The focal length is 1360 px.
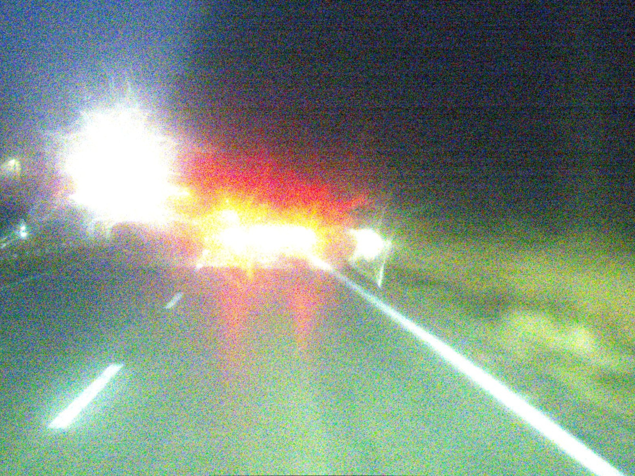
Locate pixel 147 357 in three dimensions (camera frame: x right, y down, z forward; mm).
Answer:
(-1808, 1267, 14440)

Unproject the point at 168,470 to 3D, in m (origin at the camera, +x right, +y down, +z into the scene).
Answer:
(-0.88, 1.36, 8.00)

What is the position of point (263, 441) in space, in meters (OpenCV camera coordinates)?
(-0.36, 1.35, 9.10)

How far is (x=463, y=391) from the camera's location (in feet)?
37.0

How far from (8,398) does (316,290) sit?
1836cm

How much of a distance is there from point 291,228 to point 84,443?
20.4m

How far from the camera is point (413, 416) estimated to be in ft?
33.4

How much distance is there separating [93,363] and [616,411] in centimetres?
550

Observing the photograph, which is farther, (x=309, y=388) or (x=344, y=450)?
(x=309, y=388)

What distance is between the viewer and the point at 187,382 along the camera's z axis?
12.2 meters

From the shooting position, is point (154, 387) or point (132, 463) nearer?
point (132, 463)

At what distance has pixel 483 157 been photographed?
43225mm

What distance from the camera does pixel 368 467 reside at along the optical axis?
26.6 ft

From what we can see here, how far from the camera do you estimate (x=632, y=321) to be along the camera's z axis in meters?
15.1

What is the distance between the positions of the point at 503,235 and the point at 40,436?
24512mm

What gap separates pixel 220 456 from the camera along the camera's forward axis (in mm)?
8587

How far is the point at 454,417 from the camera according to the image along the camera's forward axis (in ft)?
33.4

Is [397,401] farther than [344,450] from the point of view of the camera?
Yes

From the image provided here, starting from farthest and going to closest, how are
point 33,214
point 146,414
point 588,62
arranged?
point 33,214 > point 588,62 > point 146,414

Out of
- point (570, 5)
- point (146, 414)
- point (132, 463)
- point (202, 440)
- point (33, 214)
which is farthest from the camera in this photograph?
point (33, 214)

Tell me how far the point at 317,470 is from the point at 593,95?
17239 millimetres

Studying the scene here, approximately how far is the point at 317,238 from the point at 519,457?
829 inches

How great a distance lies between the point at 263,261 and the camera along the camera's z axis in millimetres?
29431
